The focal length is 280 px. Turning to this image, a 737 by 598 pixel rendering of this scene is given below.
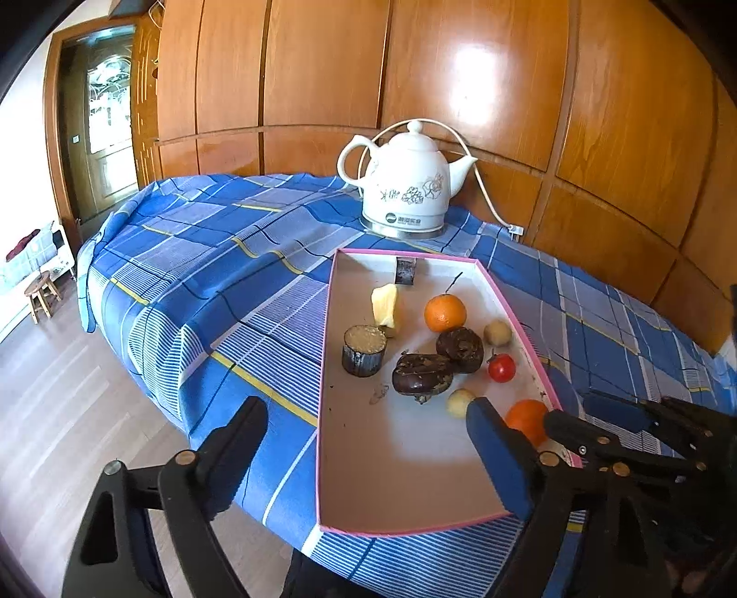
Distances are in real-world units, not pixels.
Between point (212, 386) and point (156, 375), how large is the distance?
3.02 inches

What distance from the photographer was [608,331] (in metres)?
0.326

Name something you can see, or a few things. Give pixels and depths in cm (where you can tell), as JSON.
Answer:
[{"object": "small wooden stool", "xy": [42, 295]}, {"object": "white ceramic electric kettle", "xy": [408, 184], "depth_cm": 38.8}, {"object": "red tomato", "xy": [501, 367], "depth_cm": 22.4}, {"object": "shallow pink-rimmed white box", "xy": [328, 359]}]

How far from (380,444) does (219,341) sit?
17.6 centimetres

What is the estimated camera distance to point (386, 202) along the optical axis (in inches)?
16.39

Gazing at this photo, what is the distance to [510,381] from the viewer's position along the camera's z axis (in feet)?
0.773

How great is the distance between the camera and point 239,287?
28.5 cm

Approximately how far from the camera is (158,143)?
0.851m

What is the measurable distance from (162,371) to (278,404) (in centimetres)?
13.2

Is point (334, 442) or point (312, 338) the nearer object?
point (334, 442)

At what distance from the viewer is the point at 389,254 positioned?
1.116 feet

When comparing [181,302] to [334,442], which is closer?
[334,442]

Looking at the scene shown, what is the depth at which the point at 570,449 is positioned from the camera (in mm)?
113

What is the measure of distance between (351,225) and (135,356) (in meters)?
0.389

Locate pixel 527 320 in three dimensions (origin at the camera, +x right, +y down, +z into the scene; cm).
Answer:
(20.2, -0.1, 31.5)

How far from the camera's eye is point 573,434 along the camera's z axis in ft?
0.368

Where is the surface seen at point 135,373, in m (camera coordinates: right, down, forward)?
(-0.310, 0.071, 0.282)

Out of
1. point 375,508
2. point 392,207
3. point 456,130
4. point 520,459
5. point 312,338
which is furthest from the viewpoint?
point 456,130
